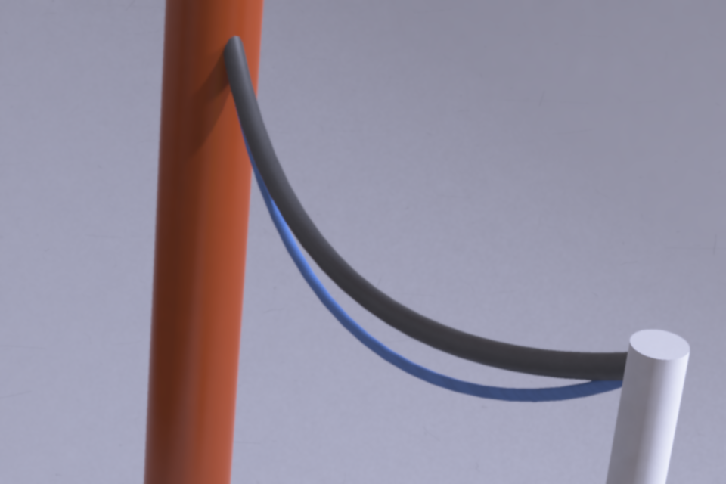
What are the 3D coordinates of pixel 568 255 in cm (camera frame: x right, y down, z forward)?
(10.0, 0.6, 100.9)

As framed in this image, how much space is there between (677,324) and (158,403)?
374 millimetres

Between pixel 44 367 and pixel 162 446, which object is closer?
pixel 162 446

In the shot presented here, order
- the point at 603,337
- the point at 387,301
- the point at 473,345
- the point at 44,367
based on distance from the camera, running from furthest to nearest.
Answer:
the point at 603,337 > the point at 44,367 > the point at 387,301 > the point at 473,345

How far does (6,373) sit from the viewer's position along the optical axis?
0.866 metres

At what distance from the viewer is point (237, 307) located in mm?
634

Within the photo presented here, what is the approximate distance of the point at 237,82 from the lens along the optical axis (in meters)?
0.586

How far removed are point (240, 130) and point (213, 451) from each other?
0.111 metres

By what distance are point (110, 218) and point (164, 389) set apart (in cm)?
36.8

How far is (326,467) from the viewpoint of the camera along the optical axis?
82.4cm

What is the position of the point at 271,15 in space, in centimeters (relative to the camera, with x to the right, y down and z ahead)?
(-5.6, -13.9, 126.2)

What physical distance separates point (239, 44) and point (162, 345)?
104 millimetres

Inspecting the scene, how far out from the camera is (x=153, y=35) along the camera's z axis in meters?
1.217

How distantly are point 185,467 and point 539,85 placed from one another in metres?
0.593

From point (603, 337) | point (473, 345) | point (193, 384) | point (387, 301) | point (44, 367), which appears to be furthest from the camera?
point (603, 337)

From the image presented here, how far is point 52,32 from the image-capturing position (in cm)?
120.6

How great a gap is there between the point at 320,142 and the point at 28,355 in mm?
271

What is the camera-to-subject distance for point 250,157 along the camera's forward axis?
1.927 ft

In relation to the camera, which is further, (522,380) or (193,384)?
(522,380)

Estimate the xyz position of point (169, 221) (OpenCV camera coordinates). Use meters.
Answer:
(-0.058, -0.006, 0.616)

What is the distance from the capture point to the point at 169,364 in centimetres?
63.7

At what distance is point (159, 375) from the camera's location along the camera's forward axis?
642 millimetres

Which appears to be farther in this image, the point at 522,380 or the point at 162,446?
the point at 522,380
